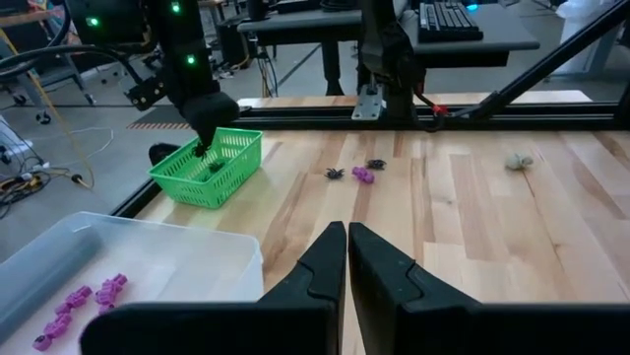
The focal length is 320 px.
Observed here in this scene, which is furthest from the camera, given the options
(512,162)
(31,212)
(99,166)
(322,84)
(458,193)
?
(322,84)

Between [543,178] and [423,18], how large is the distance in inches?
26.82

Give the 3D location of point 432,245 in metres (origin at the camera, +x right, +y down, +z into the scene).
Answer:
(0.128, 0.072, 0.355)

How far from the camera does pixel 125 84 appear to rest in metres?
0.371

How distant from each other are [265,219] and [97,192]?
2263 mm

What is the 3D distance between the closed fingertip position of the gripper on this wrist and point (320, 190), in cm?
35.3

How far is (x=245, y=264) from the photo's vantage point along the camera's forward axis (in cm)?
34.0

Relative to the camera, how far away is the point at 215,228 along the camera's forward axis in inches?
16.63

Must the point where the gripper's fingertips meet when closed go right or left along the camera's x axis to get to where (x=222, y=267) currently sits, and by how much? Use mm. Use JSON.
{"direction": "left", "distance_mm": 116}

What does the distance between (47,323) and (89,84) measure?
528.5cm

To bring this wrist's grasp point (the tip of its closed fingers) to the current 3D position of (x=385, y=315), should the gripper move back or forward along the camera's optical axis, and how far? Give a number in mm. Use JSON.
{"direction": "back", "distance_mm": 43}

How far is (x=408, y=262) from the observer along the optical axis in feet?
0.245

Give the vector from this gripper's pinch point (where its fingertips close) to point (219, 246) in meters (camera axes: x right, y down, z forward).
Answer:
(-0.112, 0.049, 0.220)

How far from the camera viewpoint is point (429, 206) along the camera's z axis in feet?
1.341

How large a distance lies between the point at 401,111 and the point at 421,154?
0.353ft

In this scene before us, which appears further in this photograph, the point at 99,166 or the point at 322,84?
the point at 322,84

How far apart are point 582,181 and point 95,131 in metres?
3.675

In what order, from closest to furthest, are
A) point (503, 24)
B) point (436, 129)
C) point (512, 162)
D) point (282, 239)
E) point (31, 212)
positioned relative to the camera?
point (282, 239), point (512, 162), point (436, 129), point (503, 24), point (31, 212)

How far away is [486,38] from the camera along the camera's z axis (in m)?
0.784

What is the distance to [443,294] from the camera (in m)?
0.060

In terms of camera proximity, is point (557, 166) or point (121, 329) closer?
point (121, 329)

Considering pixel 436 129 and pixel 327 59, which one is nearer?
pixel 436 129

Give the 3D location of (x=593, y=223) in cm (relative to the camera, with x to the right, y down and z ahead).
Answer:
(30.9, 4.8, 35.3)

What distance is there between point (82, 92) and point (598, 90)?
536.9 cm

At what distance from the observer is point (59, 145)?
288.9 centimetres

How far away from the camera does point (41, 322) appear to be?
0.323 meters

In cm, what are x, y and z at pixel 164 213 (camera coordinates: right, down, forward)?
(-22.2, 4.8, 46.0)
